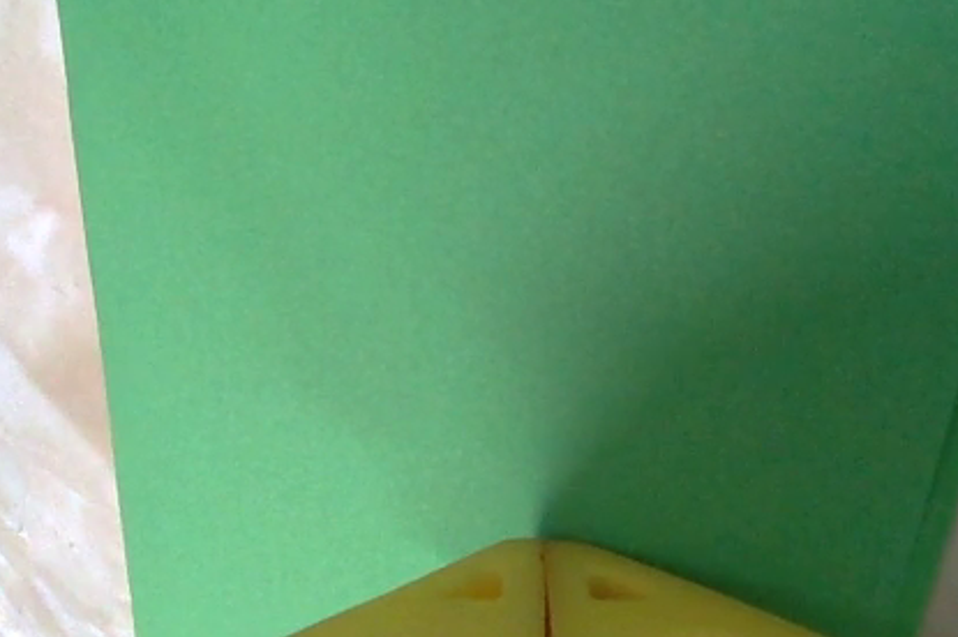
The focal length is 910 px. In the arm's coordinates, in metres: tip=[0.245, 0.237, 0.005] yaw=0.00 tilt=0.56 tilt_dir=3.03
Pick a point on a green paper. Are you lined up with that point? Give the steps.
Green paper: pixel (578, 63)
Going straight down, the gripper lands at: (547, 587)
Gap right in the image ~ 0.002 m
Gap up in the image ~ 0.054 m
Image right, in the arm's axes = (cos(yaw), sin(yaw)) = (cos(0.00), sin(0.00)) = (1.000, 0.000)
Image up, in the arm's axes = (-sin(yaw), cos(yaw)) = (0.000, 1.000)
Move = gap right * image right + gap up * image up = 0.002 * (1.000, 0.000) + 0.054 * (0.000, 1.000) = (0.002, 0.054) m
Target = tip + move = (0.245, 0.237) + (0.002, 0.054) = (0.247, 0.291) m
Distance to move = sqrt(0.002**2 + 0.054**2) = 0.054 m
Lined up (within 0.02 m)? 0.054 >= 0.02, so no
